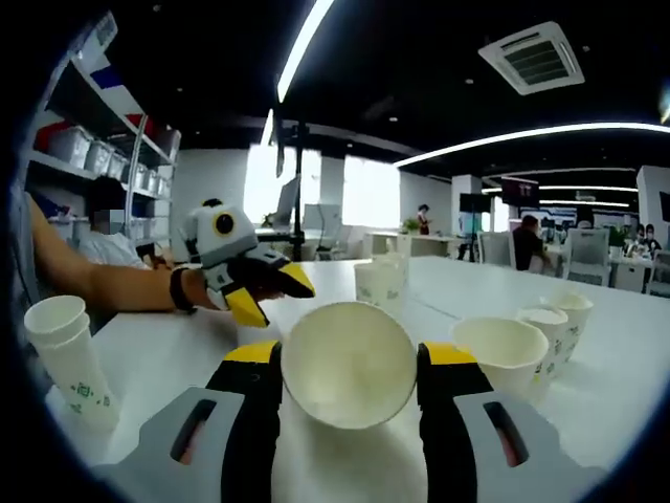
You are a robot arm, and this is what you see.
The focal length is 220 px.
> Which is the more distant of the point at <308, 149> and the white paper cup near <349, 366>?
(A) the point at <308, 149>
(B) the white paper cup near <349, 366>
(A)
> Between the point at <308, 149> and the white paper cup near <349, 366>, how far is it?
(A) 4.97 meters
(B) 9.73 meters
(A)
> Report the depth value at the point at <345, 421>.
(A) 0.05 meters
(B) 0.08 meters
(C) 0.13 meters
(B)
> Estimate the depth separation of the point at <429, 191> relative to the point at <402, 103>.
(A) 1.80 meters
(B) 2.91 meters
(B)
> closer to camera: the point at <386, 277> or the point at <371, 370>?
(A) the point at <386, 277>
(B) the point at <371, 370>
(B)
